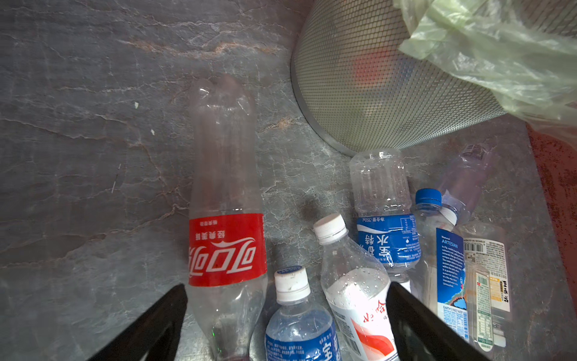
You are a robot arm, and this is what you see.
<question>Using a depth slice that isolates whichever of the red-label cola bottle @ (227, 252) and the blue-labelled bottle @ (385, 222) is nearer, would the slice contain the blue-labelled bottle @ (385, 222)?</question>
<answer>no</answer>
<question>Want the blue-labelled bottle @ (385, 222) farther from the image centre? Push it from which side, right or left?</question>
<answer>left</answer>
<question>At a constant speed, which of the blue-labelled bottle @ (385, 222) or the red-label cola bottle @ (227, 252) would the camera reach later if heading straight for it?</question>
<answer>the blue-labelled bottle</answer>
<question>For someone facing the camera, would it be right to tell them the white-capped bottle @ (355, 282) is on their right compared to the red-label cola bottle @ (227, 252)?</question>
<answer>no</answer>
<question>Is it wrong to say that the red-label cola bottle @ (227, 252) sits right of the white-capped bottle @ (355, 282) from the camera's point of view?</question>
<answer>yes</answer>
<question>Is the blue-labelled bottle @ (385, 222) more or less of a hazard to an arm working on the right side of the view than to one on the left?</question>
<answer>more</answer>
